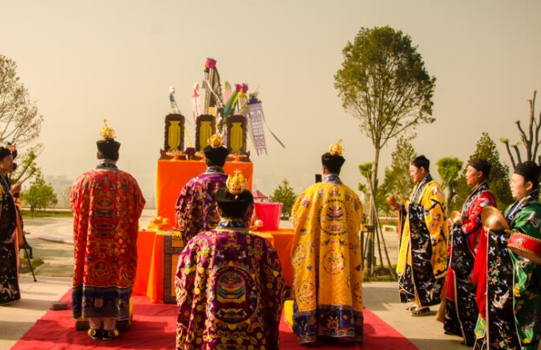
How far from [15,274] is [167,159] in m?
3.43

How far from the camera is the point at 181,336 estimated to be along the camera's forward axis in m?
3.76

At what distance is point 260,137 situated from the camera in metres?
11.4

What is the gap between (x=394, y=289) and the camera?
9288 mm

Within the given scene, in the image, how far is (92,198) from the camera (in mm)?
5756

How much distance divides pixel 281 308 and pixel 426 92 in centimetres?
1417

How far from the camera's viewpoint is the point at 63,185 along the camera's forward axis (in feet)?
248

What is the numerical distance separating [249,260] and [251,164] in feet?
20.3

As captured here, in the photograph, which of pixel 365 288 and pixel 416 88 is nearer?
pixel 365 288

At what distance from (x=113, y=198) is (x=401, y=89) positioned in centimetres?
1262

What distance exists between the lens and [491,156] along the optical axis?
19757mm

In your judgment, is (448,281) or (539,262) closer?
(539,262)

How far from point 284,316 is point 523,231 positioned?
3.30m

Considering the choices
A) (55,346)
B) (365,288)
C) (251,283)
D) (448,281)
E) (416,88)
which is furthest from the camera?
(416,88)

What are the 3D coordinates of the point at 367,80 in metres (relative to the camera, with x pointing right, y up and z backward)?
(2.96, 2.95, -16.75)

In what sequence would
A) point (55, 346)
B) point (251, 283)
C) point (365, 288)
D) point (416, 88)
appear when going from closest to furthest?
point (251, 283) → point (55, 346) → point (365, 288) → point (416, 88)

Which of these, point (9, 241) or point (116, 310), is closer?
point (116, 310)

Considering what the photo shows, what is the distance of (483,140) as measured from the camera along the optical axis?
64.8 feet

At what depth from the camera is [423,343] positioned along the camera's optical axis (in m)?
6.26

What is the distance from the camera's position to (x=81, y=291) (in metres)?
5.79

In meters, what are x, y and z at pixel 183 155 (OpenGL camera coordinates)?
(-1.58, 0.36, -9.54)

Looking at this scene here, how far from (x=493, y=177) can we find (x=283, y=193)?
7.34 metres

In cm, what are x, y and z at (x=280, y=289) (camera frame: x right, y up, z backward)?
(6, -81, -384)
